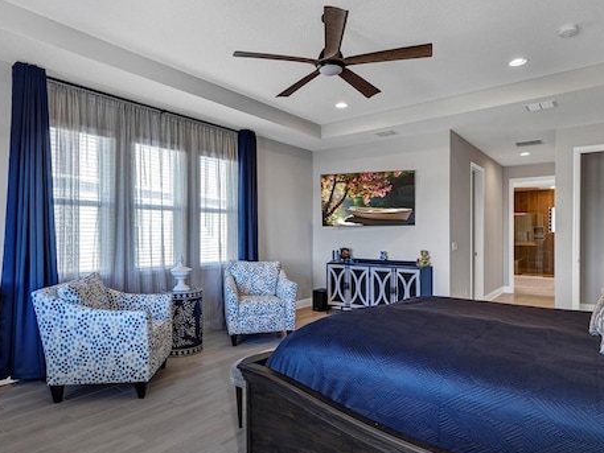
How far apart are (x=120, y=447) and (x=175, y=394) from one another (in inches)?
29.2

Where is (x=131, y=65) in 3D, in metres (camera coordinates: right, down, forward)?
(-1.44, -1.37, 3.42)

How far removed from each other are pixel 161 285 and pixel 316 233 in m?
2.85

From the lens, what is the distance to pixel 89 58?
124 inches

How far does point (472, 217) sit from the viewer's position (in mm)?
6451

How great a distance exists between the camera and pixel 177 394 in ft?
9.88

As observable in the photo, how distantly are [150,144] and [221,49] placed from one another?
1.45 meters

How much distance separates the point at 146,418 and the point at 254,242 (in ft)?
9.52

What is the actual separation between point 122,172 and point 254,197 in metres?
1.79

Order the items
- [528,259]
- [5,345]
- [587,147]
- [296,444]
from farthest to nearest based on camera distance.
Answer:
[528,259] → [587,147] → [5,345] → [296,444]

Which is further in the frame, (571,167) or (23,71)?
(571,167)

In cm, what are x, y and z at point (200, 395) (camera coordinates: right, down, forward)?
(-77, 129, 299)

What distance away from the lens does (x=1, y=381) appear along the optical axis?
3.18 metres

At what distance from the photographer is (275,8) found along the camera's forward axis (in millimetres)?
2759

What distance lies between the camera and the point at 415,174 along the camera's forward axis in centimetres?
550

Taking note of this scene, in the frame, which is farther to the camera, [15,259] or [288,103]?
[288,103]

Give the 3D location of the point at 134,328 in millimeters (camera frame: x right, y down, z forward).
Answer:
(-1218, 742, 2876)

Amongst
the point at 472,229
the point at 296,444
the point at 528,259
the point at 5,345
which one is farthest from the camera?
the point at 528,259

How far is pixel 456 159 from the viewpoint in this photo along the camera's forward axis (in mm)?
5443

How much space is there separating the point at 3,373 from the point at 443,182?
5.09 metres

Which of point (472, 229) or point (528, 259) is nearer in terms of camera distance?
point (472, 229)

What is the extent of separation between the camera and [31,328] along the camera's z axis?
3.20 metres

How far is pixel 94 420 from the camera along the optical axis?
261 centimetres
